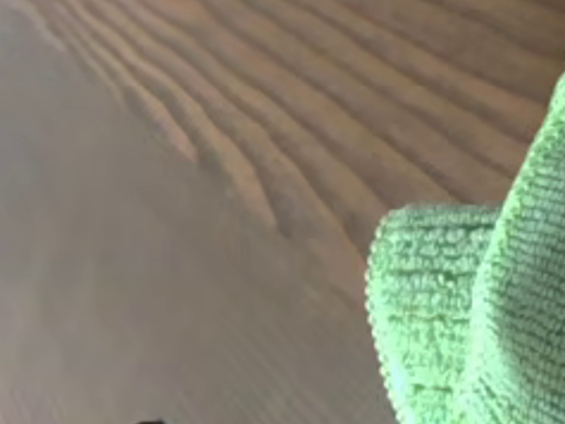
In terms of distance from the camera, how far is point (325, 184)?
0.238 m

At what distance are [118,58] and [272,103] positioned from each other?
13.1 cm

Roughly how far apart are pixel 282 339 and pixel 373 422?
0.154ft

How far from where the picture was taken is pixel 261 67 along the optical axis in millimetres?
279

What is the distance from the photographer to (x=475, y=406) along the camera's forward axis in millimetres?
122

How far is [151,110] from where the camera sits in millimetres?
337

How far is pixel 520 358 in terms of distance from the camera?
115 mm

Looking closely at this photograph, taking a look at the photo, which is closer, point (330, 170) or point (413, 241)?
point (413, 241)

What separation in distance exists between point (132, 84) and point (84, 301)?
96mm

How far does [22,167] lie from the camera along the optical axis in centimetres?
44.0

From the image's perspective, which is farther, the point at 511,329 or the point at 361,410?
the point at 361,410

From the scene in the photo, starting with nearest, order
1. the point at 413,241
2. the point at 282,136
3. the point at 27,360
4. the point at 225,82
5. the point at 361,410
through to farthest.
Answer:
1. the point at 413,241
2. the point at 361,410
3. the point at 282,136
4. the point at 225,82
5. the point at 27,360

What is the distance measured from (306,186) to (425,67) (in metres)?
0.056

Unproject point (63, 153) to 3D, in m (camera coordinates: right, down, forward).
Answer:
(-0.103, -0.029, 0.403)

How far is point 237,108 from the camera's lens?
0.286 meters

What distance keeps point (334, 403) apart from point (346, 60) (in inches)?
4.06

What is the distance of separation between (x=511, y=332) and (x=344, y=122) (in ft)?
0.424

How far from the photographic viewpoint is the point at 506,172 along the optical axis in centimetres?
18.4

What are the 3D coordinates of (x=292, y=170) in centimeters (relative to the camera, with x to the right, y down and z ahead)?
(0.4, -1.3, 25.3)

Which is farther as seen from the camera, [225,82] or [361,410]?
[225,82]

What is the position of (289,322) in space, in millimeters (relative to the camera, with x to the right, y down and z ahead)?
(3, 34, 240)

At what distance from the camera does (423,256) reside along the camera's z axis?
13.9 cm

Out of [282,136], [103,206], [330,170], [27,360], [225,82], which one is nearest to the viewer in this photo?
[330,170]
